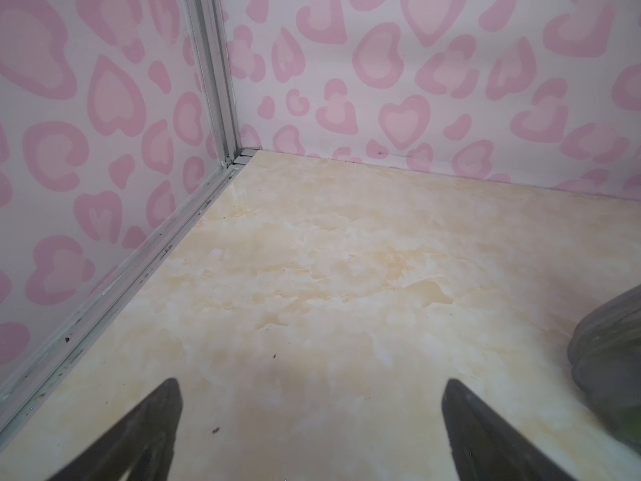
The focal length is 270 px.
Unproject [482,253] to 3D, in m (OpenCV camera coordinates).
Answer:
(0.173, 0.013, 0.296)

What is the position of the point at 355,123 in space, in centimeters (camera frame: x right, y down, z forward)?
(5.4, -17.3, 43.0)

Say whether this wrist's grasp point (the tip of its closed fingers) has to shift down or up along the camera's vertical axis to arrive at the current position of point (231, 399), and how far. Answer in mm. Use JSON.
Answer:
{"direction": "down", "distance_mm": 52}

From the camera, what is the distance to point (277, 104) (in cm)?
43.9

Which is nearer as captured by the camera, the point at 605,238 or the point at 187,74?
the point at 605,238

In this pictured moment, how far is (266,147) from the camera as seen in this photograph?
489 mm

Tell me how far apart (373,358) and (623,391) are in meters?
0.148

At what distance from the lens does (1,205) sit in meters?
0.205

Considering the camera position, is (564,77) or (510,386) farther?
(564,77)

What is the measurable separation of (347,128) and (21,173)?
387 mm

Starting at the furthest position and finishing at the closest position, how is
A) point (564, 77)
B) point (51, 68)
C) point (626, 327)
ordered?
point (564, 77) → point (51, 68) → point (626, 327)

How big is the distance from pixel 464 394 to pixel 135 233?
1.249ft

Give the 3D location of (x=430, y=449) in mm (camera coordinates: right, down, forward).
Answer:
(68, 122, 171)

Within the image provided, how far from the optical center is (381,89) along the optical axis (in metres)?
0.395

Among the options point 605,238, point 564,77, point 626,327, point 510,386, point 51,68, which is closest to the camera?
point 626,327

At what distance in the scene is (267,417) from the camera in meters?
0.178

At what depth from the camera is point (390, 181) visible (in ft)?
1.295

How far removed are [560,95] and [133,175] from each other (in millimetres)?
546

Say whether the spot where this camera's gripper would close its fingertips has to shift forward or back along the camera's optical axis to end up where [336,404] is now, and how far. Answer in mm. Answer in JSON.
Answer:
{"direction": "forward", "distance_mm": 92}

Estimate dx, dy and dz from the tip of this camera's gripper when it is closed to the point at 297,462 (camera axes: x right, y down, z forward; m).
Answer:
(-0.009, 0.075, 0.068)

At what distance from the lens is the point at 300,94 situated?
0.422 m

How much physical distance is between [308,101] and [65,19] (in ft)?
0.940

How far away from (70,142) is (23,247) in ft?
0.322

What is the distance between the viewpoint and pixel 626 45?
0.320m

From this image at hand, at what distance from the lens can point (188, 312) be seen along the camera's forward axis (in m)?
0.231

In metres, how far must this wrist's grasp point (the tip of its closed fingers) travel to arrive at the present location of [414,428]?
0.125

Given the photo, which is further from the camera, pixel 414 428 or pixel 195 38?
pixel 195 38
